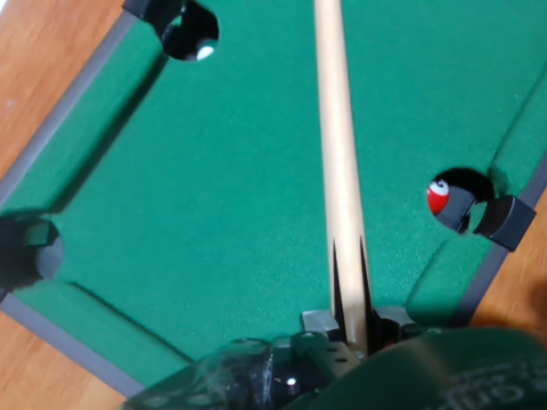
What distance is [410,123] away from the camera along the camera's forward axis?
0.279m

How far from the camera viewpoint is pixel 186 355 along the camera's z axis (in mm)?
254

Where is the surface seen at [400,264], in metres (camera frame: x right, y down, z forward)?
(0.065, 0.031, 0.267)

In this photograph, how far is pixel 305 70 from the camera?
28.3cm

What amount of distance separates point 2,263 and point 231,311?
12.1 centimetres

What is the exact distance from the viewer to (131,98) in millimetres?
268

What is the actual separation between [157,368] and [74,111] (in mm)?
133

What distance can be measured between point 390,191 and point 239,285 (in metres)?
0.093

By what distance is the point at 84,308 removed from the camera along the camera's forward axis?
0.810 ft

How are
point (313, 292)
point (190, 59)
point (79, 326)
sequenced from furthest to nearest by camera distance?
point (190, 59)
point (313, 292)
point (79, 326)

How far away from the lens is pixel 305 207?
0.272 metres

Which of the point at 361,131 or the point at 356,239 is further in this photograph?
the point at 361,131

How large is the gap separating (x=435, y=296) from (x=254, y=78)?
147 mm

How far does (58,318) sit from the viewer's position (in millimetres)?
244

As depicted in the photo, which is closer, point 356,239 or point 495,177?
point 356,239

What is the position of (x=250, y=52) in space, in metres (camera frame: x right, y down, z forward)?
(-0.013, -0.083, 0.283)

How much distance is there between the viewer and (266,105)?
0.279 metres

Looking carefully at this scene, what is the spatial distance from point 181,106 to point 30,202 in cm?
9.1

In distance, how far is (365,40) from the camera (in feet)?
0.937

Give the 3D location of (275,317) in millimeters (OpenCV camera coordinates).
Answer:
(1, 57, 262)

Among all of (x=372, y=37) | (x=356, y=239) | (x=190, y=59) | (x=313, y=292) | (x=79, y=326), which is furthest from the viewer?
(x=190, y=59)

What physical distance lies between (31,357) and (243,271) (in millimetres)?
149

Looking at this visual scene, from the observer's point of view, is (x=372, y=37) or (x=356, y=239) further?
(x=372, y=37)
